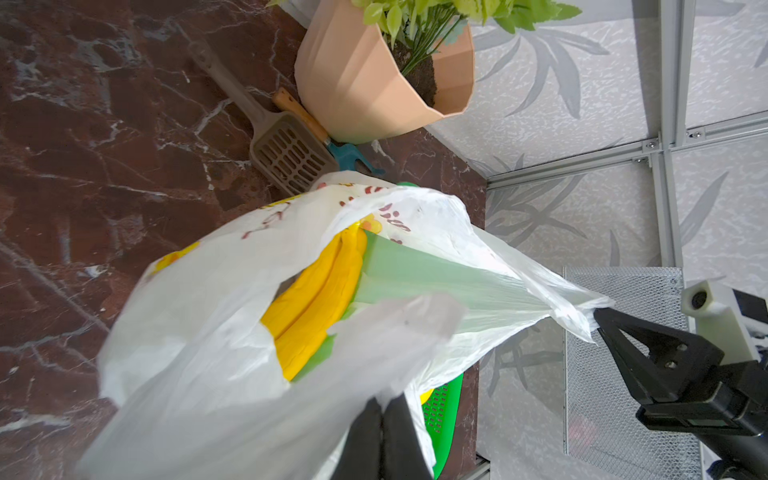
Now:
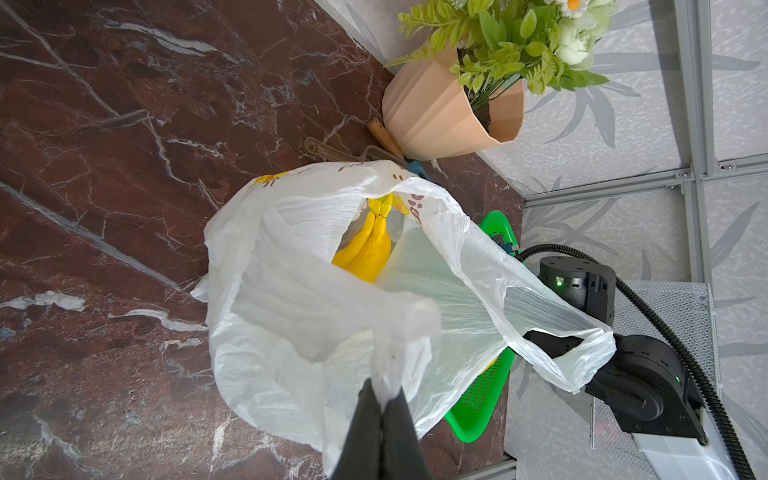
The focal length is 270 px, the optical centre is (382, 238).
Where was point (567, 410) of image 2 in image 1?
[539, 407]
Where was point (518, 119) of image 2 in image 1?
[469, 84]
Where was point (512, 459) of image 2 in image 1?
[486, 462]
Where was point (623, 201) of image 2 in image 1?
[588, 177]
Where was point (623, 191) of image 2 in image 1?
[588, 167]
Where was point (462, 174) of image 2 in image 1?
[413, 157]
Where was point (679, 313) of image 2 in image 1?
[650, 299]
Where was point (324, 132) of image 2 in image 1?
[202, 110]
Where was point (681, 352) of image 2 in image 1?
moved
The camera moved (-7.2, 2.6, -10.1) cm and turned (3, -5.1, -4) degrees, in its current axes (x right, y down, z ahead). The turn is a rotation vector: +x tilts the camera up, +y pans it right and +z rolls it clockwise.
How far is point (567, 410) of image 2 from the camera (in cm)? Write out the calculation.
Match in image 1: (539, 407)
Lens distortion: small, but non-square pixels can throw off triangulation
Depth ≈ 69.5 cm
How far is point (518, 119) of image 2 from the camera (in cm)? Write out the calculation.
Match in image 1: (469, 84)
Lens distortion: small, but non-square pixels can throw off triangulation
Depth ≈ 46.4 cm
